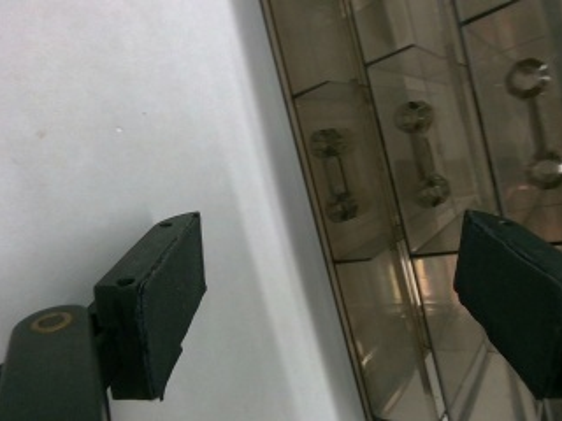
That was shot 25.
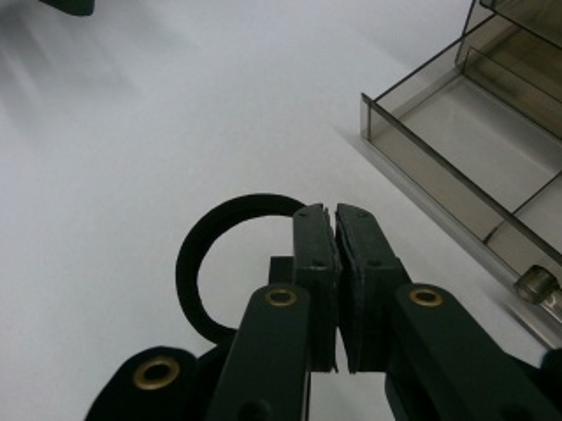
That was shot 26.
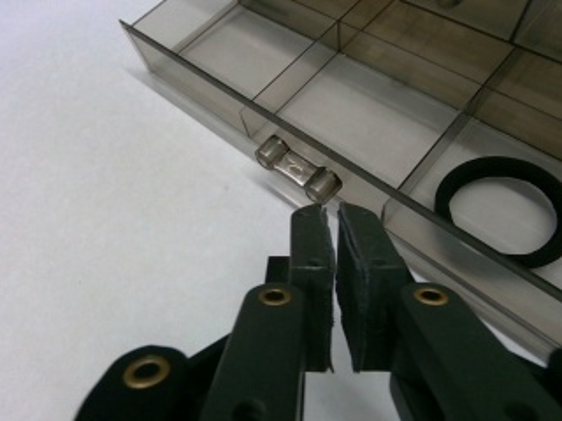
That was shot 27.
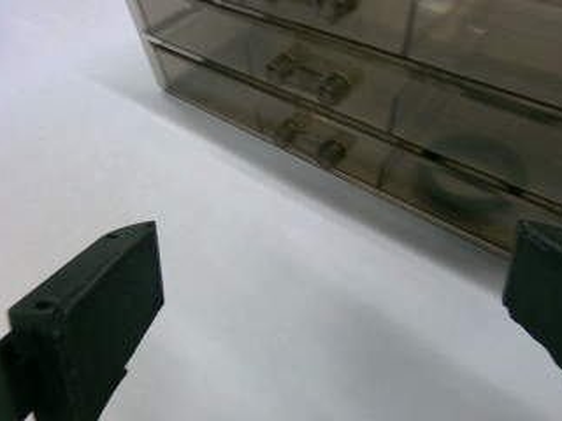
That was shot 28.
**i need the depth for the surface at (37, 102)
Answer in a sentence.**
By my estimate, the surface at (37, 102) is 250 millimeters from the camera.

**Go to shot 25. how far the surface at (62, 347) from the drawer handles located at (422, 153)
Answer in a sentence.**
The real-world distance between the surface at (62, 347) and the drawer handles located at (422, 153) is approximately 110 millimeters.

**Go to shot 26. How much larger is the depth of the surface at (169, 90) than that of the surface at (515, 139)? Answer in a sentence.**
Compared with the surface at (515, 139), the surface at (169, 90) is farther from the lens by 53 millimeters.

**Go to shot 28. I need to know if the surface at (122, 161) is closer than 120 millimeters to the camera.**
no

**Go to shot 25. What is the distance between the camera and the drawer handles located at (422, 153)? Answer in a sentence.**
The drawer handles located at (422, 153) lie at roughly 123 millimeters from the camera.

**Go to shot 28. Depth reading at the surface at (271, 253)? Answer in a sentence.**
By my estimate, the surface at (271, 253) is 166 millimeters from the camera.

